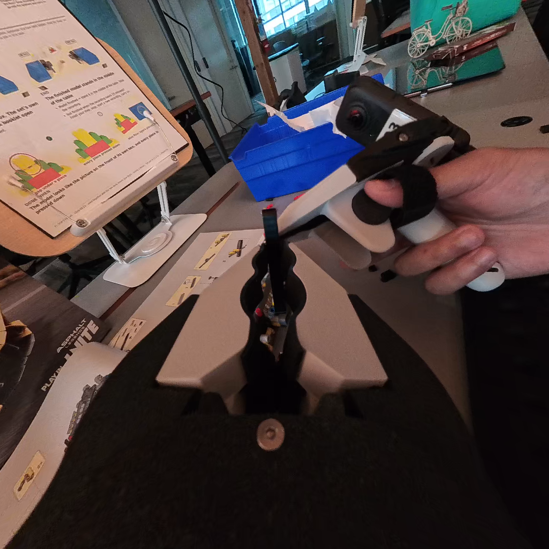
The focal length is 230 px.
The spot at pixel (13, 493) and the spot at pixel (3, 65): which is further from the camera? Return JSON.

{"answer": "spot at pixel (3, 65)"}

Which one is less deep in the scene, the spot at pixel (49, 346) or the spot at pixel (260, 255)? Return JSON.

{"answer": "spot at pixel (260, 255)"}

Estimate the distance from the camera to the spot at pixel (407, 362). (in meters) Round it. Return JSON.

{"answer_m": 0.07}

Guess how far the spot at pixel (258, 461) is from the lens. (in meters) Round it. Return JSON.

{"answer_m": 0.05}

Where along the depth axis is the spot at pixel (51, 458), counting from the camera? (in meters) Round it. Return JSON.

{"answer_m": 0.23}

